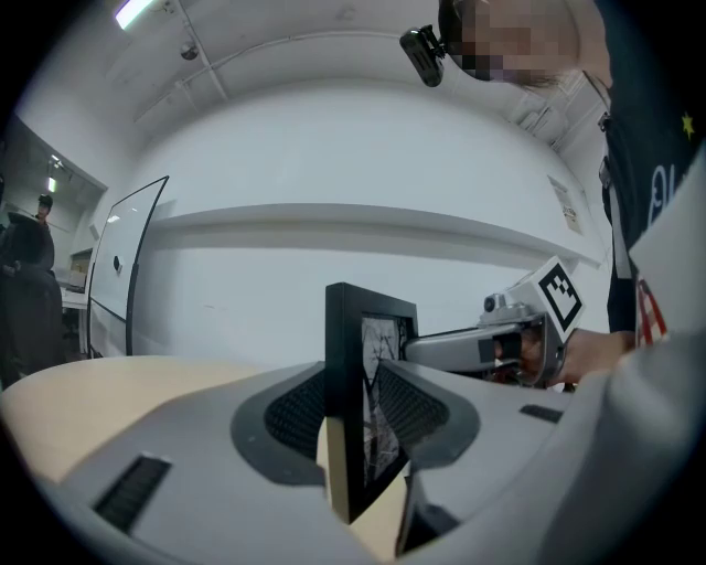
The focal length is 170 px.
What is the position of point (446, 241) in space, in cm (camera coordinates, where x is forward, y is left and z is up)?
(76.8, -47.5, 20.1)

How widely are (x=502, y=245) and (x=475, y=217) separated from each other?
32.7cm

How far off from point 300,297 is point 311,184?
1.682ft

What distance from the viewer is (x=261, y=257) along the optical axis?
77.5cm

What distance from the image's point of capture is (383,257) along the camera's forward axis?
760mm

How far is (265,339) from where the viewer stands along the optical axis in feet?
2.341

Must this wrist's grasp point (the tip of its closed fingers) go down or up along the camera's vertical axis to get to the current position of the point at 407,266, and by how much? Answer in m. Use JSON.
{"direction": "up", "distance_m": 0.119}

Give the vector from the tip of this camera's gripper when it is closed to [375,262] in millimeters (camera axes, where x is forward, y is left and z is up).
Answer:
(648, -98, 139)

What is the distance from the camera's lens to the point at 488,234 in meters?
0.706

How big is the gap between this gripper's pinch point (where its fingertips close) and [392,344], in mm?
36

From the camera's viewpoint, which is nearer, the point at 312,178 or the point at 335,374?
the point at 335,374

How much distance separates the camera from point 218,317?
0.736 metres

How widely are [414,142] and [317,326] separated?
1074 millimetres

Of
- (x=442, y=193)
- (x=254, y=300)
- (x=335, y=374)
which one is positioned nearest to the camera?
(x=335, y=374)

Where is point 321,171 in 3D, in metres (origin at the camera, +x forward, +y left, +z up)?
(0.687, 0.144, 0.508)

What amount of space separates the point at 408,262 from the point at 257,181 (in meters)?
0.840

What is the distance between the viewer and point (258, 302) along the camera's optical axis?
741 millimetres

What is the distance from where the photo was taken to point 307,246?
0.776 meters

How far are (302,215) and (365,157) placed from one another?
42.1 cm

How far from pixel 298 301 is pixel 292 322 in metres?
0.100

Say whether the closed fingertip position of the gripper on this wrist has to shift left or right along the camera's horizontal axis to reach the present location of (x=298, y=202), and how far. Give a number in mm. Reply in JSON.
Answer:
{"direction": "left", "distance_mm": 238}

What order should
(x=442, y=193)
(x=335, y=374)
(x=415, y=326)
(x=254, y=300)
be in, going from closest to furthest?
(x=335, y=374) < (x=415, y=326) < (x=442, y=193) < (x=254, y=300)

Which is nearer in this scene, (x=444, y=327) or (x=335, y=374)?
(x=335, y=374)

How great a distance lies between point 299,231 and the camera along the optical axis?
79.0cm

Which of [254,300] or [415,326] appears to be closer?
[415,326]

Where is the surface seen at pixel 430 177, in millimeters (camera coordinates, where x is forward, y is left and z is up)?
(679, -374, 496)

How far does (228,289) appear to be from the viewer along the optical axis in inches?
29.75
